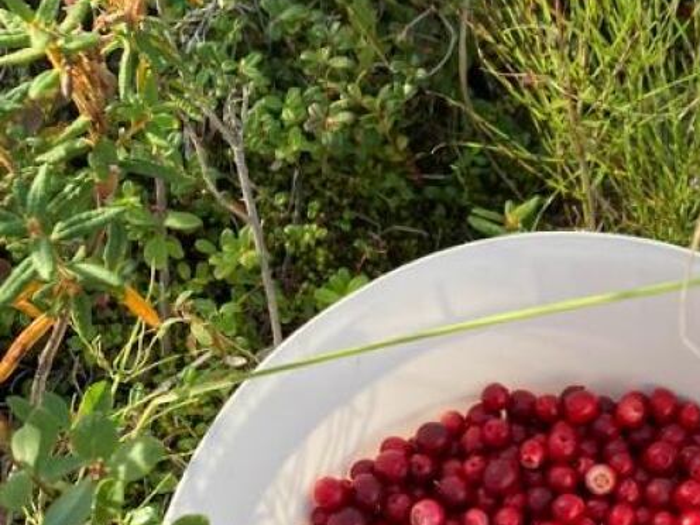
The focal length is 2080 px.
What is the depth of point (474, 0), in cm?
75.2
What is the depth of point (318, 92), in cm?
73.5
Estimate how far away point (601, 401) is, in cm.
70.1
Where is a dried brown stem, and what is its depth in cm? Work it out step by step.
Pixel: (251, 210)
Edge pixels: (243, 99), (281, 340)
Apparent size = sqrt((281 - 243)^2 + (340 - 99)^2) = 244 px
Real size: about 8.2 cm
Depth = focal length * real size / apparent size = 2080 * 8.2 / 244 = 69.9 cm
